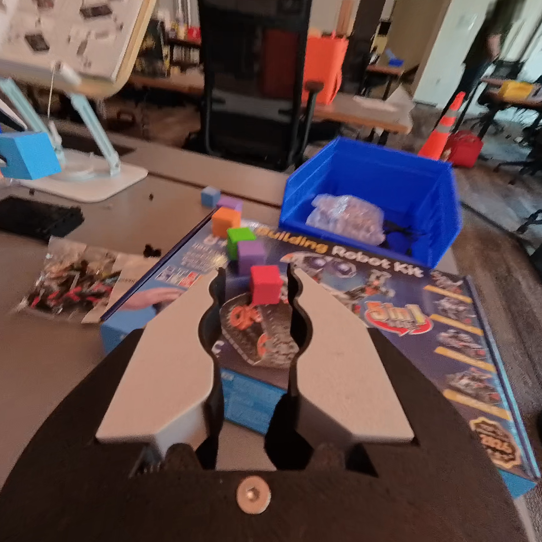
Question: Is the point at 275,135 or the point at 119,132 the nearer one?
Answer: the point at 275,135

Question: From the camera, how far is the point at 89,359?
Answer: roughly 9.9 in

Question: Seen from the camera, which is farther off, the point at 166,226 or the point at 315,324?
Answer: the point at 166,226

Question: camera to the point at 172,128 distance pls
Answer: roughly 136.2 in

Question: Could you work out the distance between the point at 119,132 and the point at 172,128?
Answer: roughly 50.8 in

